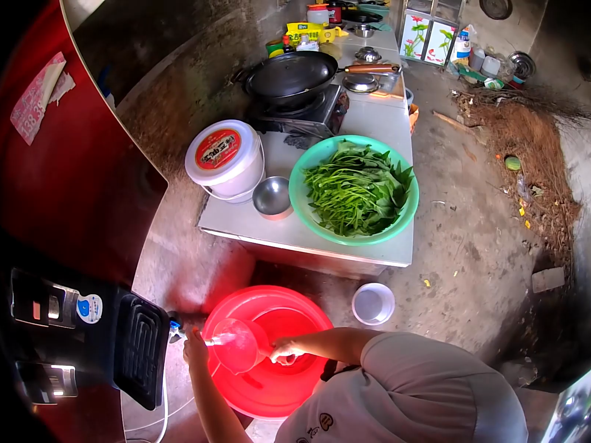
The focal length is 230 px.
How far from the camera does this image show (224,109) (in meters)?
0.777

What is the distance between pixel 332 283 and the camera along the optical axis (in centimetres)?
135.9

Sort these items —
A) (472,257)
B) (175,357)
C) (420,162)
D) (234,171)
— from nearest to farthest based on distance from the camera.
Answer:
1. (234,171)
2. (175,357)
3. (472,257)
4. (420,162)

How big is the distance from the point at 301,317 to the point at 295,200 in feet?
2.564

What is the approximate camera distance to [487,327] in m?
0.994

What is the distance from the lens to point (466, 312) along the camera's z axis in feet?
3.559

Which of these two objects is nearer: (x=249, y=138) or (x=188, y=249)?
(x=249, y=138)

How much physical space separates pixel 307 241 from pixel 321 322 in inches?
13.23

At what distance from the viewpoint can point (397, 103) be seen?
2.948ft

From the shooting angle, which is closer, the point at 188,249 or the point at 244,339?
the point at 244,339

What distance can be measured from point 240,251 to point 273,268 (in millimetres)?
295

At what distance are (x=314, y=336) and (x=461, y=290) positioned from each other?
1306mm

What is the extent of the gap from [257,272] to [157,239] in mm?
886

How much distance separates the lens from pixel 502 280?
3.588 feet

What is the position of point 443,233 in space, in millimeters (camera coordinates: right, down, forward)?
(1022, 93, 1327)

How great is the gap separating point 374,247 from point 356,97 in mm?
725

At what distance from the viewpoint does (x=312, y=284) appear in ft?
4.436

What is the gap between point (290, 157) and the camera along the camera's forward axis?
2.689ft

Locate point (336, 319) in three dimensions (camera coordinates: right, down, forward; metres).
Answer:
(0.230, 0.588, 1.248)

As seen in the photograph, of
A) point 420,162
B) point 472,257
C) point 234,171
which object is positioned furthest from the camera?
point 420,162

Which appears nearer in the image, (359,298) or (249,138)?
(249,138)

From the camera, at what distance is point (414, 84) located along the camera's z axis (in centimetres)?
203.5

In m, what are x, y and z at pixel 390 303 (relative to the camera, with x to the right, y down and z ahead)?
(0.505, 0.454, 1.095)
